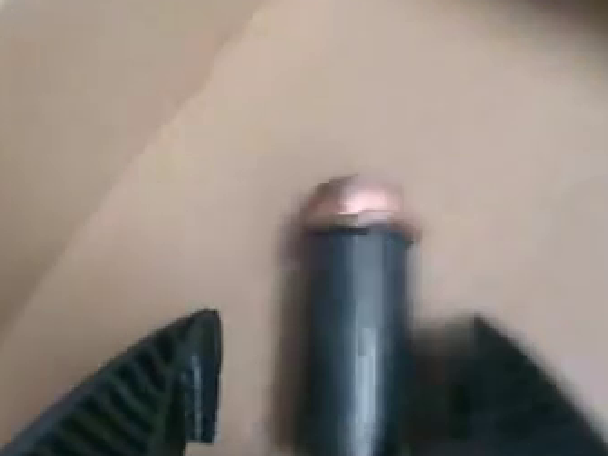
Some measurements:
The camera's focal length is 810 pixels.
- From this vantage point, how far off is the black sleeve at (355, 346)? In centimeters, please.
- Around 12.7 cm.
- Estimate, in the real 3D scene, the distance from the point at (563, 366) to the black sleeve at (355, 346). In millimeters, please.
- Around 33 mm.
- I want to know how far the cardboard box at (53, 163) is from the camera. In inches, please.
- Around 6.0 in.
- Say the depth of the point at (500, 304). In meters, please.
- Around 0.136 m.
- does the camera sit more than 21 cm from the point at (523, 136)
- No.
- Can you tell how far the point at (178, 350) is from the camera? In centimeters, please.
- Around 11.6 cm.
